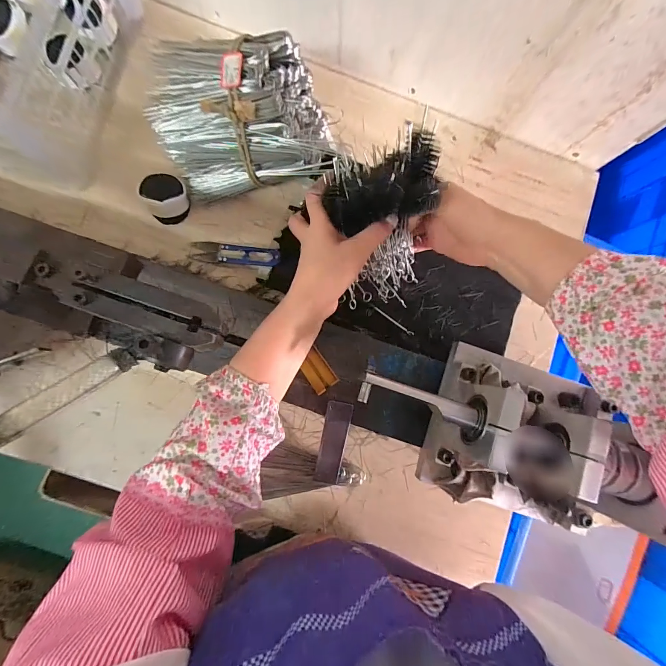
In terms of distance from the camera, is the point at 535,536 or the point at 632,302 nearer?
the point at 632,302

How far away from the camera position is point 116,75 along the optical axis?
1.372 ft

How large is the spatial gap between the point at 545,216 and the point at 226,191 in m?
0.434

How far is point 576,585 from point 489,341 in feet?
2.027

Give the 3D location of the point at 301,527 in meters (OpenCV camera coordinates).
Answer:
(-0.038, 0.235, 0.393)

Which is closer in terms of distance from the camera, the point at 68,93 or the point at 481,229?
the point at 481,229

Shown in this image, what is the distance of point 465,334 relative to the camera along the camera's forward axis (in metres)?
0.418

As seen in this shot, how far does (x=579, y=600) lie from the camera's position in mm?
644

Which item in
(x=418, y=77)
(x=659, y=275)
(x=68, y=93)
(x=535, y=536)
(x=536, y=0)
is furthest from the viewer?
(x=535, y=536)

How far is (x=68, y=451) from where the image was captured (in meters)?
0.377

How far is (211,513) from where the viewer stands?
0.235 m

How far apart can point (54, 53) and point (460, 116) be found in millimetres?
479

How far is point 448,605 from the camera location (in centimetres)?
22.2

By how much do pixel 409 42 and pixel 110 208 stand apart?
0.409 m

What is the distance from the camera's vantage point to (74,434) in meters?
0.378

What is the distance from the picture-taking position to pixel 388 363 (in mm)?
373

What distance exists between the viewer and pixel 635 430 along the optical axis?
0.771ft

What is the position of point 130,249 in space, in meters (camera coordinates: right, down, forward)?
(-0.251, -0.103, 0.404)

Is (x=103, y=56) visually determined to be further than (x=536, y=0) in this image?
Yes

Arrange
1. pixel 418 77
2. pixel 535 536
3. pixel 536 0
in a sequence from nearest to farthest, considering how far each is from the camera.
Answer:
pixel 536 0 < pixel 418 77 < pixel 535 536

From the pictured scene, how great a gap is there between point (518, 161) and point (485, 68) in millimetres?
133

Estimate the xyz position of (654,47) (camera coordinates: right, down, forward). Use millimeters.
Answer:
(310, -275, 314)

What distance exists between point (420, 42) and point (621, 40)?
19.6cm
